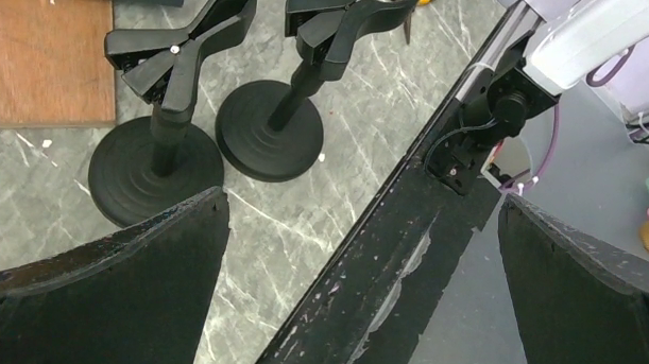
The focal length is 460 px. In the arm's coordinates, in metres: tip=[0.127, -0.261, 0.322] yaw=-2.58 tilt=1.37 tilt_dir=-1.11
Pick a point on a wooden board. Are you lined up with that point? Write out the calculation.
Wooden board: pixel (21, 68)
Where the gripper would land, going straight down: (207, 302)
Offset right in the image ≈ -0.183 m
Offset up in the image ≈ 0.171 m
Image right, in the arm's axes = (cos(yaw), sin(yaw)) = (cos(-2.58), sin(-2.58)) = (-0.846, -0.533)
Image up, in the arm's axes = (-sin(yaw), cos(yaw)) = (0.533, -0.846)
Move = offset right × image right + offset up × image up = -0.183 × (-0.846, -0.533) + 0.171 × (0.533, -0.846) = (0.246, -0.047) m
New position = tip + move = (0.127, -0.261) + (0.246, -0.047) = (0.373, -0.308) m
Distance to move = √(0.246² + (-0.047)²) = 0.250 m
Lined up (within 0.02 m)? 0.250 ≥ 0.02, so no
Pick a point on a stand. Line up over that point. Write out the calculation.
Stand: pixel (269, 126)
Where the gripper would land, going straight down: (207, 302)
Offset right in the image ≈ 0.026 m
Offset up in the image ≈ 0.168 m
Image right, in the arm's axes = (cos(yaw), sin(yaw)) = (cos(-2.58), sin(-2.58)) = (-0.846, -0.533)
Image up, in the arm's axes = (-sin(yaw), cos(yaw)) = (0.533, -0.846)
Move = offset right × image right + offset up × image up = 0.026 × (-0.846, -0.533) + 0.168 × (0.533, -0.846) = (0.068, -0.156) m
New position = tip + move = (0.127, -0.261) + (0.068, -0.156) = (0.195, -0.417) m
Distance to move = √(0.068² + (-0.156)²) = 0.170 m
Lined up to begin with (within 0.02 m)? 0.170 ≥ 0.02, so no
